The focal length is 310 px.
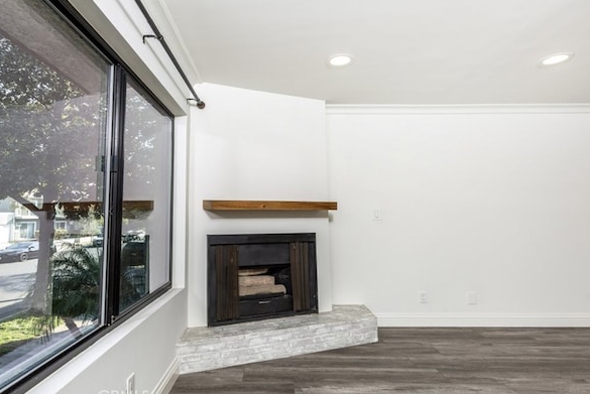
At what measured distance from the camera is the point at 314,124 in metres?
3.06

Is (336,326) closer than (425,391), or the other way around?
(425,391)

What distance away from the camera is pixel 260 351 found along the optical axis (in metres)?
2.42

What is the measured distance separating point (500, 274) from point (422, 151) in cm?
153

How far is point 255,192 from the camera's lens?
2.82 m

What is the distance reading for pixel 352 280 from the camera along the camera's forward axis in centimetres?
328

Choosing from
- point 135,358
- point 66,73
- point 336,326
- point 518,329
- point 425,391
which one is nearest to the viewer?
point 66,73

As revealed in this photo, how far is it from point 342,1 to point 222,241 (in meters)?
1.93

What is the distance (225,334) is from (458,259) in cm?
247

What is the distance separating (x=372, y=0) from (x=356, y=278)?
2528 mm

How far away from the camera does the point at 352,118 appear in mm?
3372

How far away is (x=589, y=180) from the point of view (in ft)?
10.9

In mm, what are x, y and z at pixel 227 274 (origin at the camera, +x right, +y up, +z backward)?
(-560, -643, -2581)

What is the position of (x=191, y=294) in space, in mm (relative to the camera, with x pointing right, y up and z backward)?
(-856, -805, -2569)

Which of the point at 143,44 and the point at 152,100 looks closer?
the point at 143,44

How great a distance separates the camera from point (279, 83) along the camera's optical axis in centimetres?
270

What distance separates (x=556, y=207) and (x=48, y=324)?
4.32 metres

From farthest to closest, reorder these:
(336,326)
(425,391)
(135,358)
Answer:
(336,326)
(425,391)
(135,358)

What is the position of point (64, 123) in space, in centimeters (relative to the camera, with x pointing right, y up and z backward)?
(-94, 30, -125)

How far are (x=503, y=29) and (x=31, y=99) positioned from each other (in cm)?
252

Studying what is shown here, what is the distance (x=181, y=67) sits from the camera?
2.22 m

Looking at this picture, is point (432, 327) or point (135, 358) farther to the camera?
point (432, 327)

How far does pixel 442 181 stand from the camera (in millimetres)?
3355
